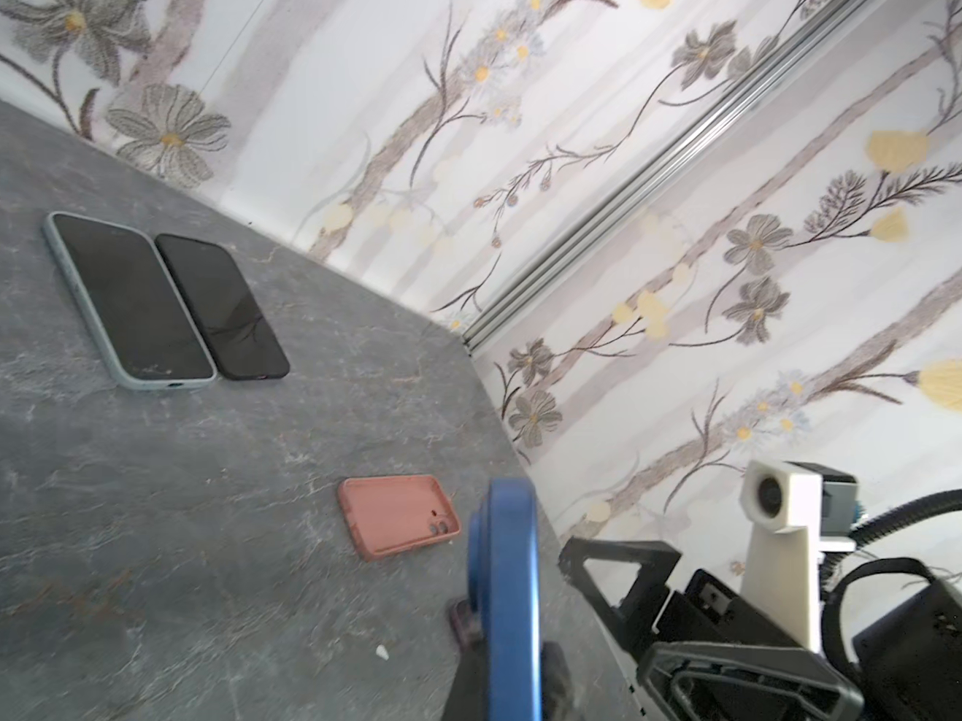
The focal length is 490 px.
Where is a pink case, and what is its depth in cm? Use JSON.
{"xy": [400, 514], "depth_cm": 50.2}
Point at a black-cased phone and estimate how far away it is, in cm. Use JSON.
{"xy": [225, 311], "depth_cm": 45.6}
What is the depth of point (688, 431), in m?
0.809
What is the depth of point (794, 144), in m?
0.818
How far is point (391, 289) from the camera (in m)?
0.843
